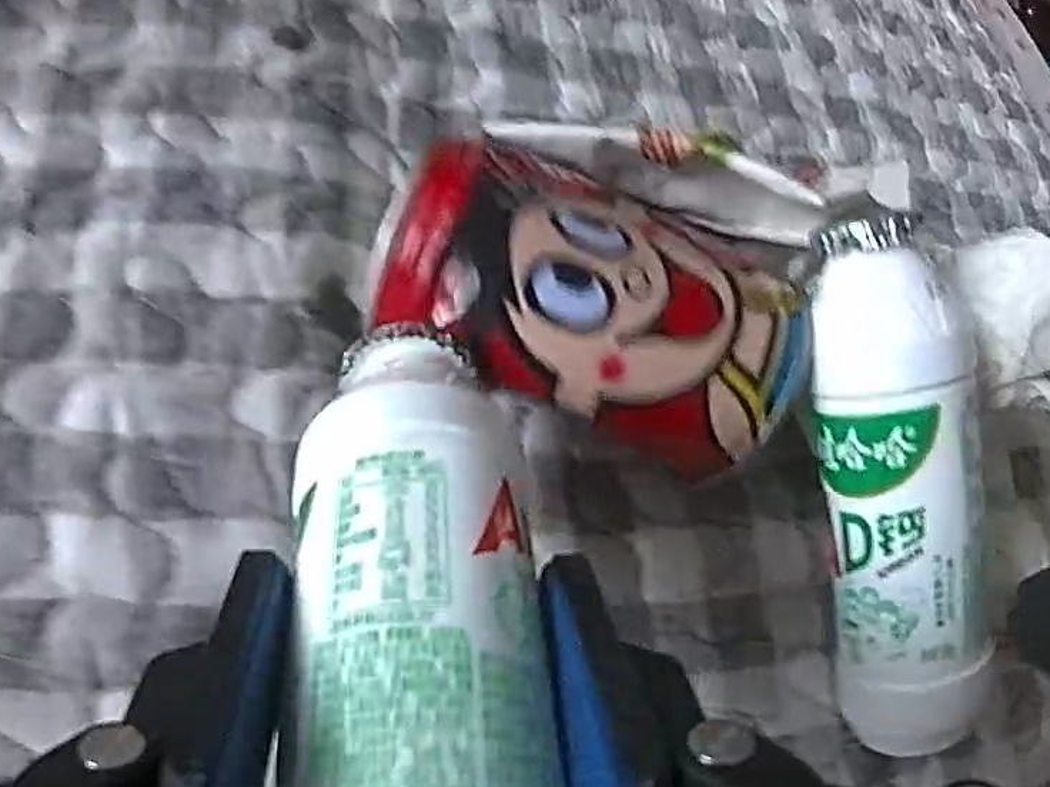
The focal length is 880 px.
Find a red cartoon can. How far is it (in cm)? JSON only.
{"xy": [585, 298], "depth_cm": 15.6}
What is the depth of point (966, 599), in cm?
15.0
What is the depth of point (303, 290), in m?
0.19
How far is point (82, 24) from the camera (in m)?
0.22
